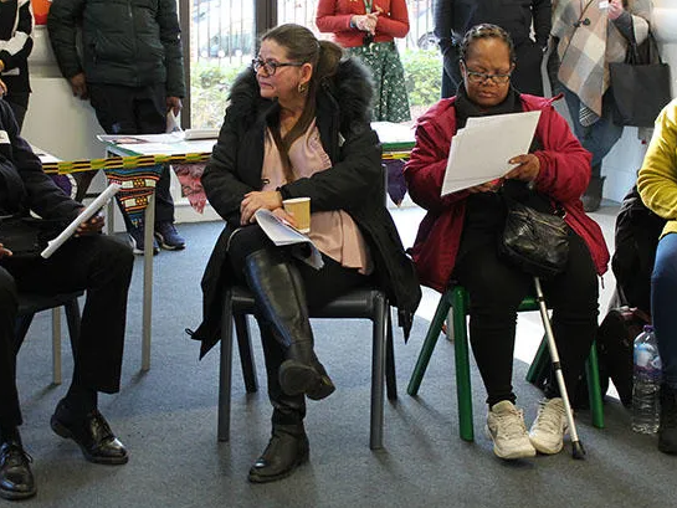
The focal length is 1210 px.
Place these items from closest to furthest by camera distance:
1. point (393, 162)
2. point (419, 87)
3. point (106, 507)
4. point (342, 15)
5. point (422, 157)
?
point (106, 507)
point (422, 157)
point (393, 162)
point (342, 15)
point (419, 87)

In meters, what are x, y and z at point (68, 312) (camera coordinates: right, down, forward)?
(-0.76, 0.17, 3.40)

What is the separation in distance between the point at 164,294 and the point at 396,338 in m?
1.05

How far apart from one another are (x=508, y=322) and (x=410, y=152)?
0.81 meters

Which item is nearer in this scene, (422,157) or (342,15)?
(422,157)

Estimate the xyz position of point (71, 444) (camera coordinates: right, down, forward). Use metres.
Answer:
(-0.70, 0.50, 3.13)

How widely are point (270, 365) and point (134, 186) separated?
87cm

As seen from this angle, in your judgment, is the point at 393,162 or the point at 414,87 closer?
the point at 393,162

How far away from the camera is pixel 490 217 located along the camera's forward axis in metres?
3.30

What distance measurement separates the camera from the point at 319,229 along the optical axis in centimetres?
317

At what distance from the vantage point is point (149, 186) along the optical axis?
12.3 ft

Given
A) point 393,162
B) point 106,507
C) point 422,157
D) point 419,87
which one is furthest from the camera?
point 419,87

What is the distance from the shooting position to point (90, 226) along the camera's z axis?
307 centimetres

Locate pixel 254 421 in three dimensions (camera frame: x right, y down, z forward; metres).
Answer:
(-0.23, 0.47, 3.34)

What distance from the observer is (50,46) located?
5.66 m

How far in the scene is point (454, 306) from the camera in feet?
10.7

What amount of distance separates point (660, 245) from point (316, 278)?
0.96 m

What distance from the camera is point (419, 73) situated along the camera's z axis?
711cm

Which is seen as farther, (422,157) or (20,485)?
(422,157)

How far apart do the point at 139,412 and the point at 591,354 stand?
127 centimetres

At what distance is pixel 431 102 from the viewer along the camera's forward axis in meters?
7.17

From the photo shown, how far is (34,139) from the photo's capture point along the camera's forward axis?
18.8ft

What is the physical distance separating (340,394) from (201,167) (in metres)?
0.86
